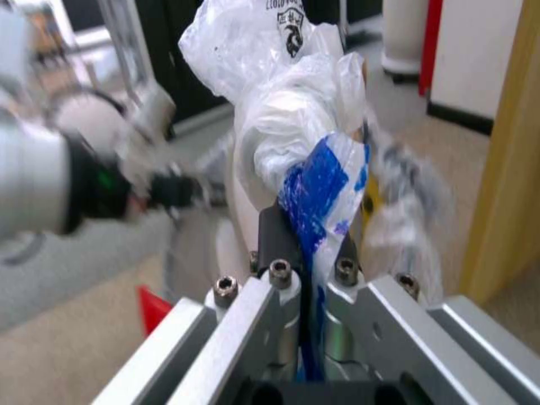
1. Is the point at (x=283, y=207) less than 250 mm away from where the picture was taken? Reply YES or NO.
YES
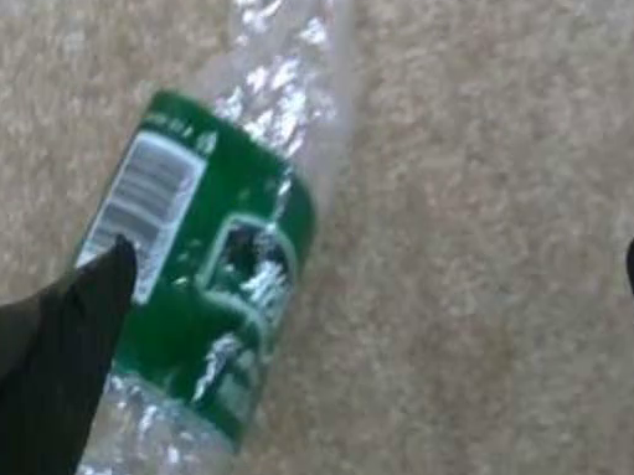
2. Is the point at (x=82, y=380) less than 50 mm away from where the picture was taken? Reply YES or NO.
NO
